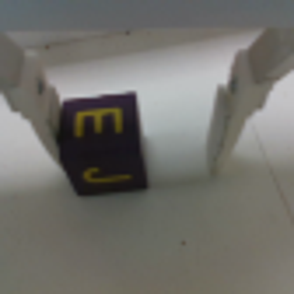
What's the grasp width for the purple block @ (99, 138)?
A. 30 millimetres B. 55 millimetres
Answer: A. 30 millimetres
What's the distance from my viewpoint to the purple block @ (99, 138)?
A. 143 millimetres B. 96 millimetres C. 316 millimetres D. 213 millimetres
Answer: A. 143 millimetres
